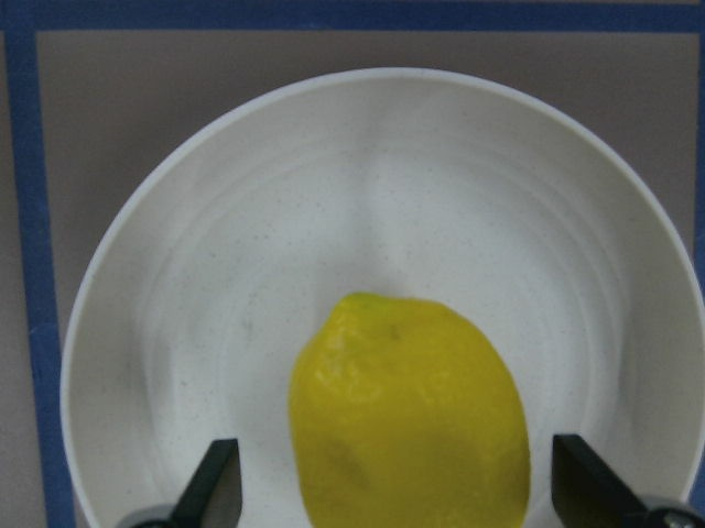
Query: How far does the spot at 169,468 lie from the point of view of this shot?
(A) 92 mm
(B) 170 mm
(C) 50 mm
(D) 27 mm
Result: B
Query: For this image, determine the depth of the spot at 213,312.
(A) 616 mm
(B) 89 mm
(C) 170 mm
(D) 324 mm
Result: C
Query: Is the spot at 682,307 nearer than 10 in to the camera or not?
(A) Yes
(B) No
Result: A
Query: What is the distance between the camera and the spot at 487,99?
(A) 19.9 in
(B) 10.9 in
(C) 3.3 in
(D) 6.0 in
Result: D
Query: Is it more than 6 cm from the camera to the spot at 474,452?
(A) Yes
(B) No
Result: A
